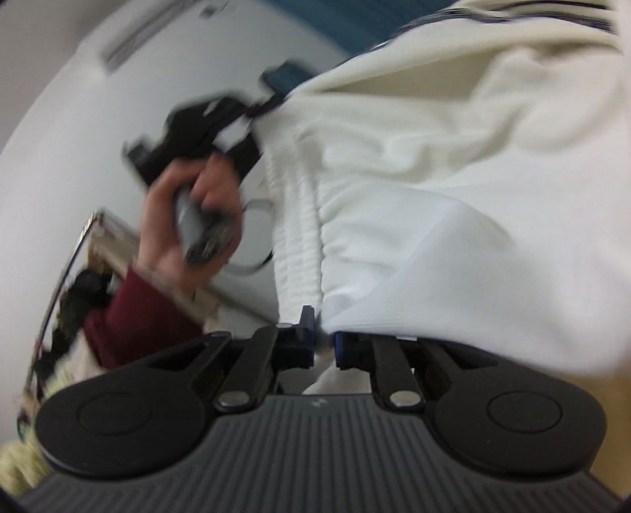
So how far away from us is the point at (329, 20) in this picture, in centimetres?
approximately 161.6 centimetres
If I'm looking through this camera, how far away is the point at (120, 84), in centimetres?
approximately 149.7 centimetres
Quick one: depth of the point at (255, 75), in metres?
approximately 1.805 metres
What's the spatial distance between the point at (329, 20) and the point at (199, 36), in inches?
approximately 39.4 inches
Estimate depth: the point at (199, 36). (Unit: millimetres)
approximately 1669 millimetres
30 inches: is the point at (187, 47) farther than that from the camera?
yes
